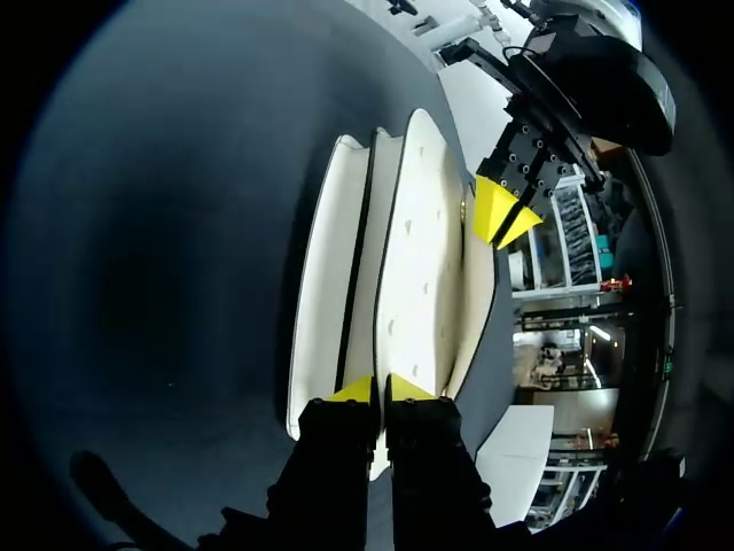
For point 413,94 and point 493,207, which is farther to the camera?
point 413,94

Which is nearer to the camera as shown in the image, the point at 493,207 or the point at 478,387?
the point at 493,207

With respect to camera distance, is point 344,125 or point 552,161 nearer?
point 552,161

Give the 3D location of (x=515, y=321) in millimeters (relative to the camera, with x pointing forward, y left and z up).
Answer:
(2273, -1454, -397)

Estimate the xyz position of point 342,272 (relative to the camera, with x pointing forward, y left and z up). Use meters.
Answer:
(0.128, 0.019, 0.006)

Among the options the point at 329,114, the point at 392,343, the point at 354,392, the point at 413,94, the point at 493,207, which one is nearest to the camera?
the point at 354,392

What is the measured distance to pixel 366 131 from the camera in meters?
0.209

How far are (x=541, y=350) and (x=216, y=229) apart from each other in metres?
3.851

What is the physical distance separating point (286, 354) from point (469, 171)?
1.595 ft

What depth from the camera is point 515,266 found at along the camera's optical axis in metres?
2.235

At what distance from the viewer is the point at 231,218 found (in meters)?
0.114

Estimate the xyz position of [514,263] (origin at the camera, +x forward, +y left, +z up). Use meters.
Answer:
(2.249, -1.414, 0.221)

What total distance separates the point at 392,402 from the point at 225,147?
6.42 inches

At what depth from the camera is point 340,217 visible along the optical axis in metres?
0.138

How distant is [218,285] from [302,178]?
92 mm

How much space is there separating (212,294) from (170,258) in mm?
30

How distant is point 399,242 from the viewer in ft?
0.383

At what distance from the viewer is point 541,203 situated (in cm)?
13.6

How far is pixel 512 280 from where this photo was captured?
226.3 centimetres

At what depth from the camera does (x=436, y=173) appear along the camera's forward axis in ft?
0.509

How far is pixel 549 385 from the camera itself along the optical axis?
2654mm

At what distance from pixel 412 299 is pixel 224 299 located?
10.1 cm

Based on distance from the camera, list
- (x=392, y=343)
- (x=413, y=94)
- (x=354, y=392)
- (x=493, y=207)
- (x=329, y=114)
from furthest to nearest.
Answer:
1. (x=413, y=94)
2. (x=329, y=114)
3. (x=493, y=207)
4. (x=392, y=343)
5. (x=354, y=392)
